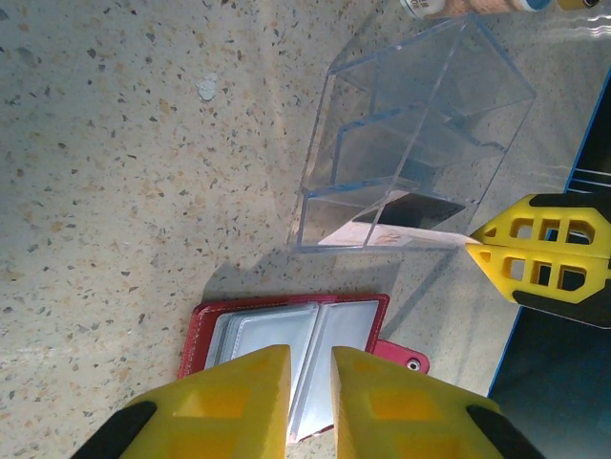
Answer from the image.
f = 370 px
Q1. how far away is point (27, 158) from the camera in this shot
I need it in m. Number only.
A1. 0.109

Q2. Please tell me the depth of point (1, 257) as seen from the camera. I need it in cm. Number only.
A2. 11.2

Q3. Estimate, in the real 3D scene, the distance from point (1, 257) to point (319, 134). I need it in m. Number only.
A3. 0.138

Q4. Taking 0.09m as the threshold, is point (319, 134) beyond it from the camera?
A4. yes

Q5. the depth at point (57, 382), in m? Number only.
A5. 0.134

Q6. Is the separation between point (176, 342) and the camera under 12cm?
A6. no

